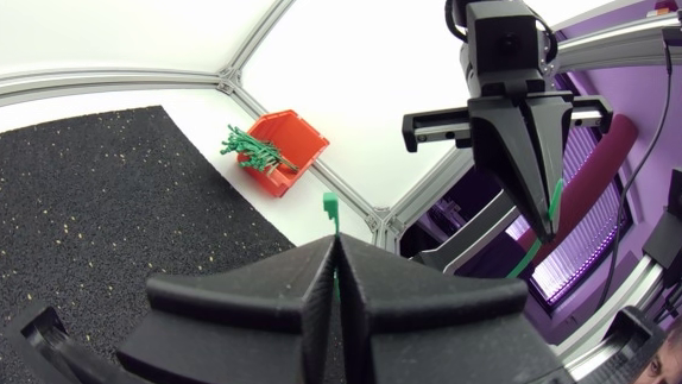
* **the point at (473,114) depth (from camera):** 14 centimeters
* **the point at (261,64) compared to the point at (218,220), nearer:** the point at (218,220)
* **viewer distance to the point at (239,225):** 42 centimeters
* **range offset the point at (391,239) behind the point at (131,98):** 35 centimeters
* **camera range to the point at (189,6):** 44 centimeters
